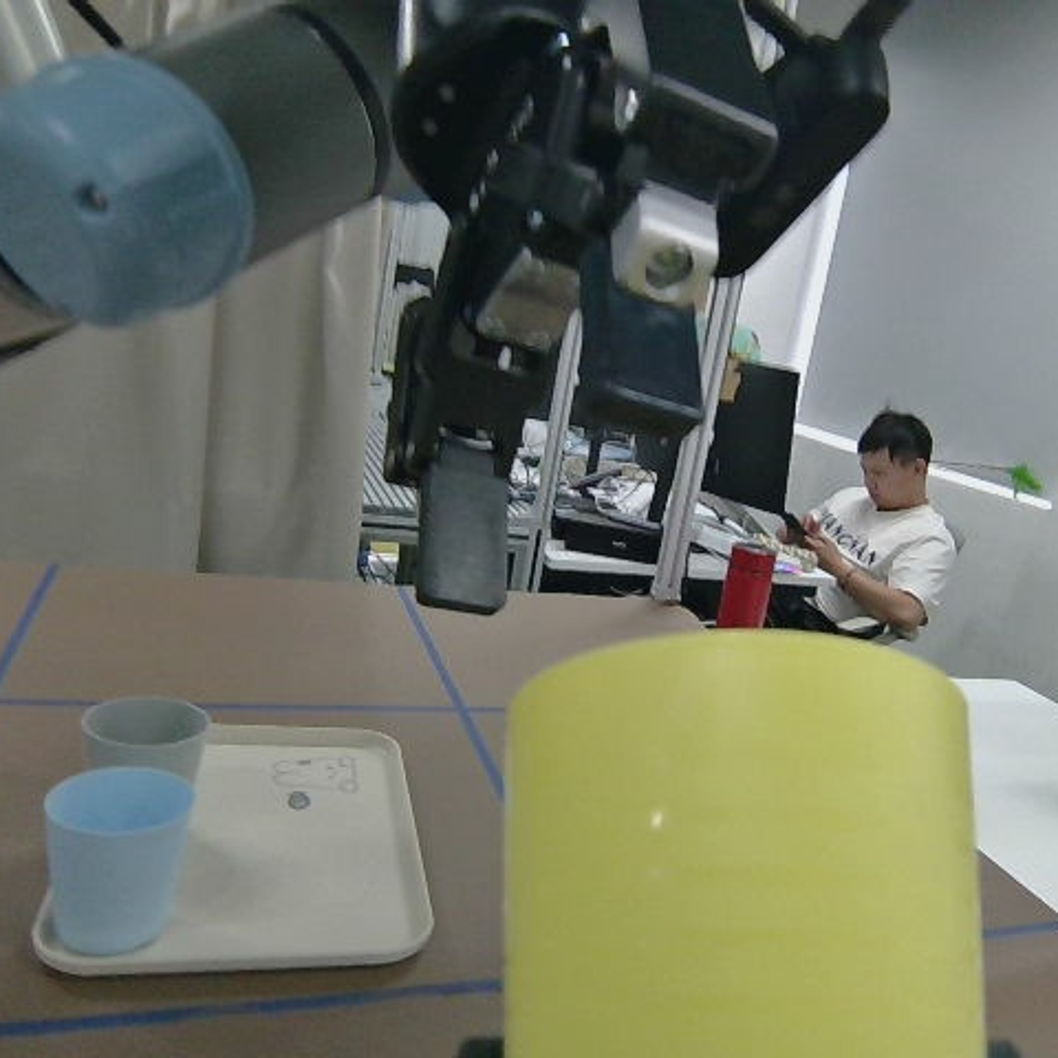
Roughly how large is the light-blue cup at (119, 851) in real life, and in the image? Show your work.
Actual span: about 10.5 cm
Edges: (119, 768), (119, 953)
Span in the image = 953 - 768 = 185 px
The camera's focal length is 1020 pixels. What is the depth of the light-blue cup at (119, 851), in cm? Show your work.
Distance from the camera = focal length * actual span / span in the image = 1020 * 10.5 / 185 = 57.9 cm
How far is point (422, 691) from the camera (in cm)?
102.4
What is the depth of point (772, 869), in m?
0.106
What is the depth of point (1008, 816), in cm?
124.1
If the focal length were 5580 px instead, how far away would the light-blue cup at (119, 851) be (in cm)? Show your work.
Distance from the camera = focal length * actual span / span in the image = 5580 * 10.5 / 185 = 316.7 cm
